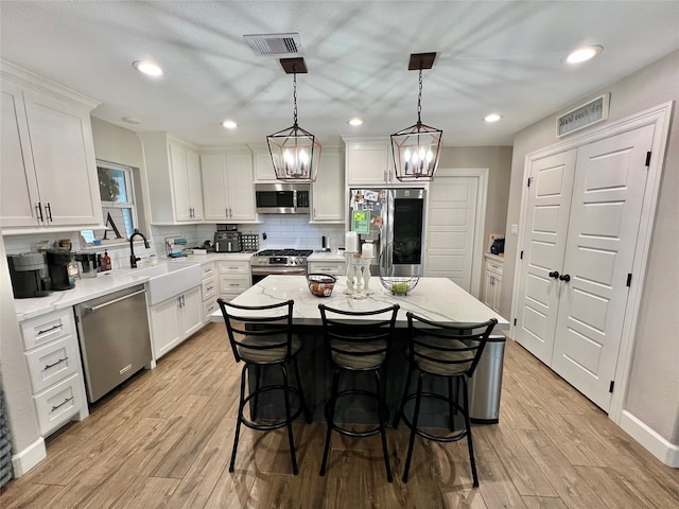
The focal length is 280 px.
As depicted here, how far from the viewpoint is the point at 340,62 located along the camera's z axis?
71.9 inches

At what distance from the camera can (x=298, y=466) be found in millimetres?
1710

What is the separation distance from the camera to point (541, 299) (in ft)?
9.40

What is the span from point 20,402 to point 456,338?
248 cm

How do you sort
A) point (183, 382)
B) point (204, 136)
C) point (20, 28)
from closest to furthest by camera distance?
point (20, 28)
point (183, 382)
point (204, 136)

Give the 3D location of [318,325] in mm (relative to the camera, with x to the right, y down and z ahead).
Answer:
(-124, 424, 1701)

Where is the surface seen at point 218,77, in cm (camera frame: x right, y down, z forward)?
(-87, -127, 204)

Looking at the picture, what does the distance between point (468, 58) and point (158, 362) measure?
12.2 ft

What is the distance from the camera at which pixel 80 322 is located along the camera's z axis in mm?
2010

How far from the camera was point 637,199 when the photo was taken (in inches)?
75.5

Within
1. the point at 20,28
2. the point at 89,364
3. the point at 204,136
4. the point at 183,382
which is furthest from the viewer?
the point at 204,136

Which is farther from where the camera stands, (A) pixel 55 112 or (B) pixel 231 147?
(B) pixel 231 147

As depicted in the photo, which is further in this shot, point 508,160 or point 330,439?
point 508,160

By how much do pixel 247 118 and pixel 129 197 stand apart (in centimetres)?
183

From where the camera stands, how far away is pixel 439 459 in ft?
5.78

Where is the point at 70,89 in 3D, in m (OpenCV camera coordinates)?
(-2.07, -1.27, 2.19)

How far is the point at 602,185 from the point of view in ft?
7.23

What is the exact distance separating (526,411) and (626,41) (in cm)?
250

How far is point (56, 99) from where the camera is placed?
2.15m

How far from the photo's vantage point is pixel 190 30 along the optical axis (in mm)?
1513

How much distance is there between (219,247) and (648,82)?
4.71 m

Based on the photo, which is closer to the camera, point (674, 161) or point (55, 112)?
point (674, 161)

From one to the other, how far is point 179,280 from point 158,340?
0.63 m
